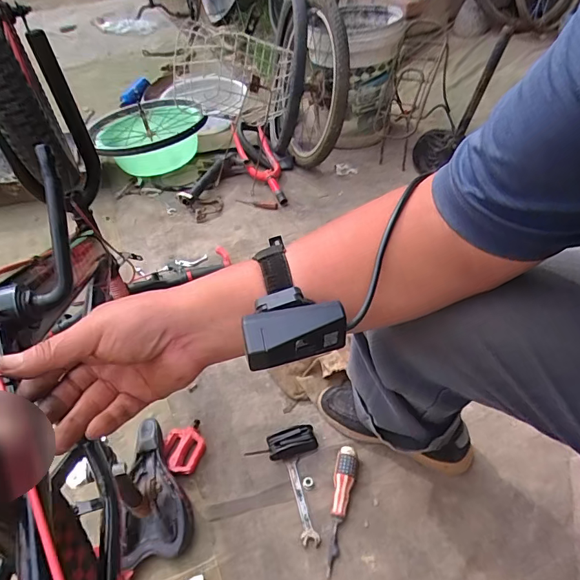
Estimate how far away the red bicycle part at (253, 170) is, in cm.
133.3
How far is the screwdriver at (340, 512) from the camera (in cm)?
68.0
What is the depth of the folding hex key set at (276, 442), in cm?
75.8
